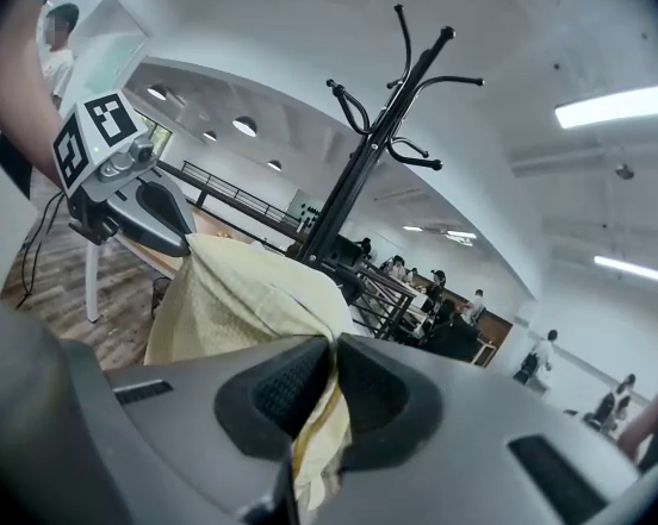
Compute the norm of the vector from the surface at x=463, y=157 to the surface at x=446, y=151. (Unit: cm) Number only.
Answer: 28.2
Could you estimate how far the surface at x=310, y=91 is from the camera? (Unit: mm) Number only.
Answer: 1275
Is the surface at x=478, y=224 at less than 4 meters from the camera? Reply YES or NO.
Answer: YES
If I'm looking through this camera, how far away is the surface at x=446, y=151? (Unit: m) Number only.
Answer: 1.622
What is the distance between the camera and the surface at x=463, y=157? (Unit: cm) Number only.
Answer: 166.0
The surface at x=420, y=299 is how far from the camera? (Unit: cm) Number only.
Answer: 284.6
